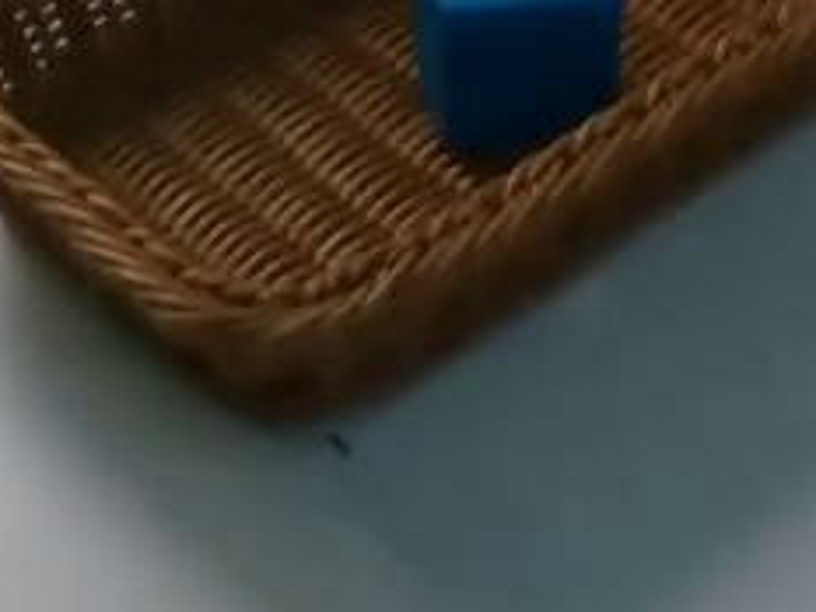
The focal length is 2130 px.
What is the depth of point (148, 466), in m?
0.540
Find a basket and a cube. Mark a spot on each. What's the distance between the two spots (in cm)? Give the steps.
Basket: pixel (134, 50), depth ~ 64.0 cm
Cube: pixel (516, 19), depth ~ 57.6 cm
Offset across the image ~ 10.5 cm
Depth offset = 64.0 - 57.6 = 6.4 cm
Distance = sqrt(offset across the image**2 + depth offset**2) = sqrt(10.5**2 + 6.4**2) = 12.3 cm
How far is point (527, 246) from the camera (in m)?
0.537
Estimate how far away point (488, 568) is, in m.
0.509
